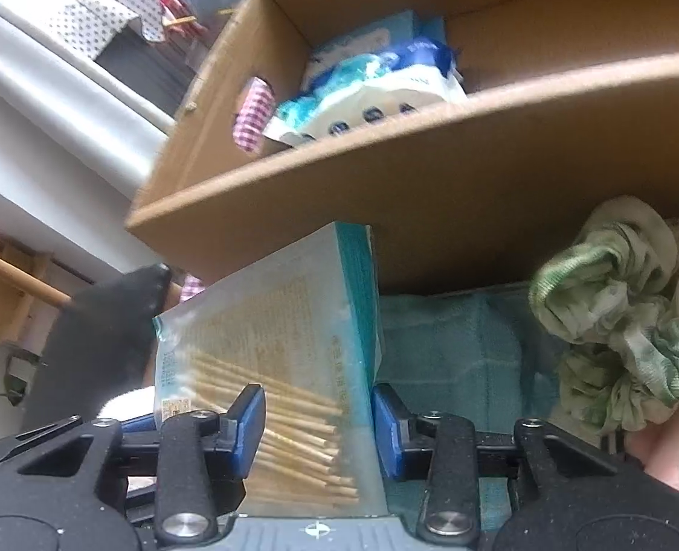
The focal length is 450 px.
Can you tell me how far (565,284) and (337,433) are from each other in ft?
0.275

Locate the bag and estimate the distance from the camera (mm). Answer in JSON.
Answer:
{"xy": [273, 328], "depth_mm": 163}

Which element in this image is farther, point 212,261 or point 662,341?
point 212,261

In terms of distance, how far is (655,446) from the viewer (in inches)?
4.59

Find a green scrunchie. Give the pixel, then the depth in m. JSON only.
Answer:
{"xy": [618, 322], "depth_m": 0.116}

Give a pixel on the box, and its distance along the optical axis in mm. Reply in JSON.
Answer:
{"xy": [502, 159], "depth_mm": 139}

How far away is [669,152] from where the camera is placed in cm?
11.6

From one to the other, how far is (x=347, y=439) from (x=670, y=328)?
106 mm

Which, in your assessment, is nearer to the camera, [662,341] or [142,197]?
[662,341]

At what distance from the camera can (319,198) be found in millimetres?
174

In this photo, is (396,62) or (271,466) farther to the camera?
(396,62)

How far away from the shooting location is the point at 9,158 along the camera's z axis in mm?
888

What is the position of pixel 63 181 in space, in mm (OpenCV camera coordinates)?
(-727, -255, 1017)

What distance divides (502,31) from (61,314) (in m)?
0.741

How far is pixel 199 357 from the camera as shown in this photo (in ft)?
0.605

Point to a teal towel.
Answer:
(455, 346)

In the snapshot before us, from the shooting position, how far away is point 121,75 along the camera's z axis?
120.5 centimetres

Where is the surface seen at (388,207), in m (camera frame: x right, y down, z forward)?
(0.019, -0.026, 0.171)

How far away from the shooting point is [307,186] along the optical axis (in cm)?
16.8

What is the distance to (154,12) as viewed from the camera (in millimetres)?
1301

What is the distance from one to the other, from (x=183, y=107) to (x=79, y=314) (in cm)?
49.4
